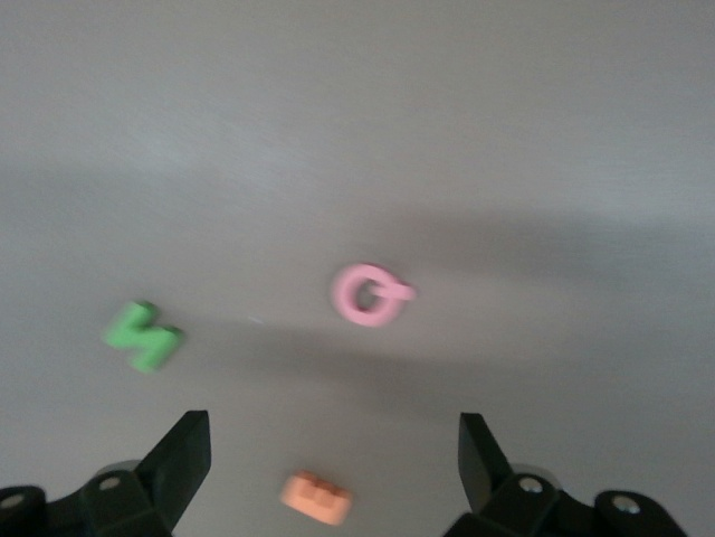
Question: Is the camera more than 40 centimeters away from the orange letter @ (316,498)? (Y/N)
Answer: N

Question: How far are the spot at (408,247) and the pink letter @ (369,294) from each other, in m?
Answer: 0.033 meters

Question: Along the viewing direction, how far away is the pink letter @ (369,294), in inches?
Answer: 9.2 inches

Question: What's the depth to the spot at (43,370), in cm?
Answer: 25.8 centimeters

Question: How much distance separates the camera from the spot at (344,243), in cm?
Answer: 23.2 centimeters

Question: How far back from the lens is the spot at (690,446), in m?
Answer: 0.237 meters

